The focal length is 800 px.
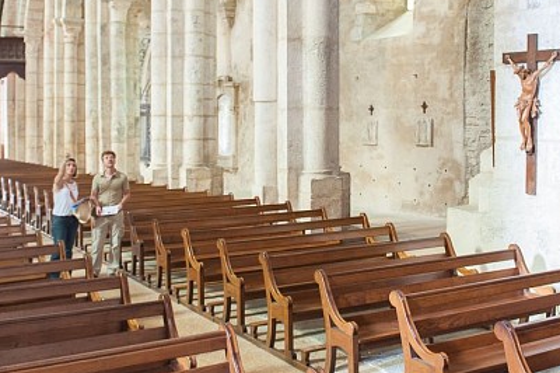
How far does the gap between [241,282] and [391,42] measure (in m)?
12.2

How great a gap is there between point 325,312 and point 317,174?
20.4ft

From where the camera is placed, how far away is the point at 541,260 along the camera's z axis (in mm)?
6955

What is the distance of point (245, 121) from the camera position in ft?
76.6

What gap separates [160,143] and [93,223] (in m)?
7.34

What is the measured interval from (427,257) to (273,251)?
1471 millimetres

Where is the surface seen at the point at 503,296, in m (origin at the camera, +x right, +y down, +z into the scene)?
(1.53, 0.75, 5.42)

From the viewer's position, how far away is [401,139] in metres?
17.5

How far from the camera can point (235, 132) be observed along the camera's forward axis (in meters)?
24.1

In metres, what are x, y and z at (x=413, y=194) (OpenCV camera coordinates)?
(2.87, 0.17, 17.04)

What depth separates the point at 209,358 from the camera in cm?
593

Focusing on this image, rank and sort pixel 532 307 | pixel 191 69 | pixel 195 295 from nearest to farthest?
pixel 532 307
pixel 195 295
pixel 191 69

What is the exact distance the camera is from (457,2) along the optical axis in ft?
51.4

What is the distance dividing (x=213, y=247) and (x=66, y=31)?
761 inches

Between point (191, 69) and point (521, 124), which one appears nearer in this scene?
point (521, 124)

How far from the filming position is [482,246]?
764 cm

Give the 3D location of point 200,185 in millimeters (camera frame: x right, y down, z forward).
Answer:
(-1525, -13, 15645)

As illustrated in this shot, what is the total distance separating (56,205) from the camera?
9308mm

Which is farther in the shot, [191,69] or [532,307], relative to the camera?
[191,69]

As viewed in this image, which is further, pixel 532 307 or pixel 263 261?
pixel 263 261

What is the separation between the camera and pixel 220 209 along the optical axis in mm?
10220

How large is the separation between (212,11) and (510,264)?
32.8ft

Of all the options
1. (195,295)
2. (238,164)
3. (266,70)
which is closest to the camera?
(195,295)
